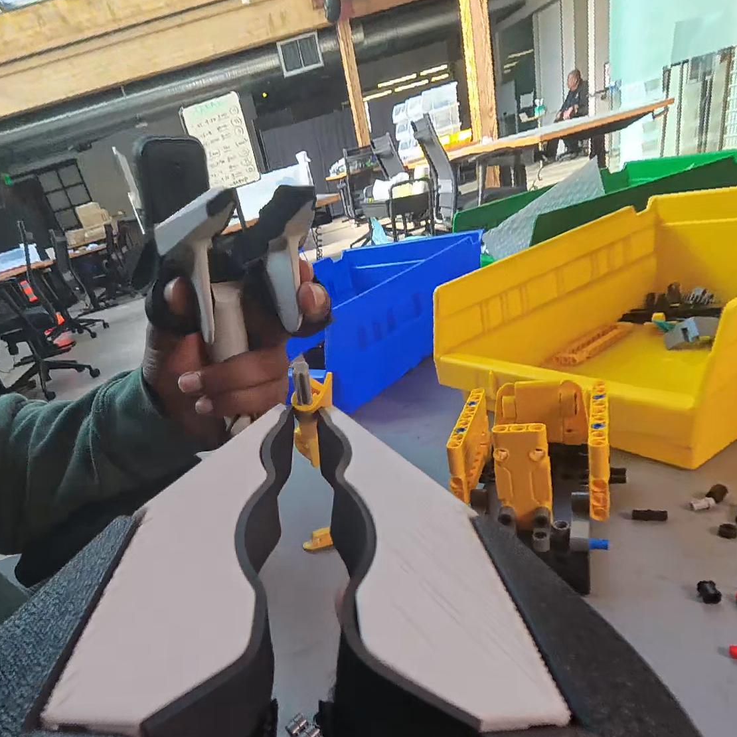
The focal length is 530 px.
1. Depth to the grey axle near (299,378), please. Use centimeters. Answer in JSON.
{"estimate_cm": 13.9}
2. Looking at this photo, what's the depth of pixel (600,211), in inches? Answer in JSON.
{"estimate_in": 26.6}
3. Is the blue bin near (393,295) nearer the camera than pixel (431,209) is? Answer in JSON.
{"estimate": true}
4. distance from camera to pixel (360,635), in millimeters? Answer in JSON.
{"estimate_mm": 68}
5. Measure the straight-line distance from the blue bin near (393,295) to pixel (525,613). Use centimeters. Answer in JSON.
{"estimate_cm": 47.1}
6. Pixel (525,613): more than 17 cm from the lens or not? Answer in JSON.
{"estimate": false}
